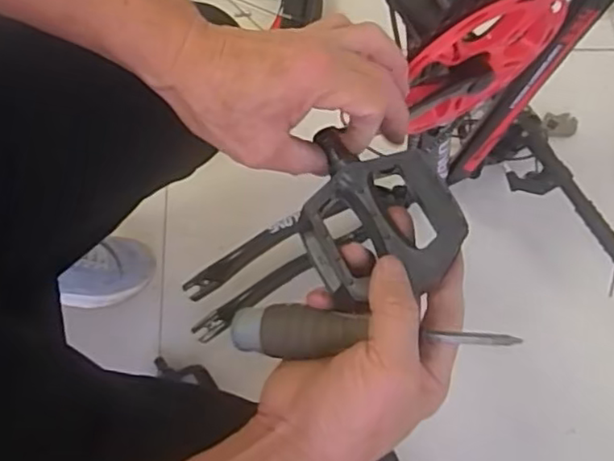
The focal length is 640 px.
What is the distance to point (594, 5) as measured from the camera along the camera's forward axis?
623 millimetres

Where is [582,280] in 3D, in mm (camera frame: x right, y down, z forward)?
(399, 68, 964)

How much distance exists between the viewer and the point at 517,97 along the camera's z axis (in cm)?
76.9

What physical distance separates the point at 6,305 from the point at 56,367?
5.0 centimetres

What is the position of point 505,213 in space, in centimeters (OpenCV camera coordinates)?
(31.1, -3.2, 102.7)

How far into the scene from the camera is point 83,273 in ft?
2.771

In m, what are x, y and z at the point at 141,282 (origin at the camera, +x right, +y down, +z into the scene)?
(-0.236, 0.070, 0.915)

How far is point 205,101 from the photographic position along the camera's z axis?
34.9 cm

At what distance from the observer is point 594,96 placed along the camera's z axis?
106.5 cm

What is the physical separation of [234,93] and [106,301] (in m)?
0.616

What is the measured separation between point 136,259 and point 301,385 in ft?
1.973

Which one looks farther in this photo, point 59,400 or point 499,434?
point 499,434

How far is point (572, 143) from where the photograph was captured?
1.047 metres

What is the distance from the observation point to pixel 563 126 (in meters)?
1.051

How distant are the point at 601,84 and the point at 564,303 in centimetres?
38.8

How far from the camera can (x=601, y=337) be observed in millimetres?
928

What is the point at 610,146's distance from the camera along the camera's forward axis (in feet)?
3.410

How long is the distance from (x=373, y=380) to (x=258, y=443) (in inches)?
2.74

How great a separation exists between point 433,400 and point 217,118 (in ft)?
0.644
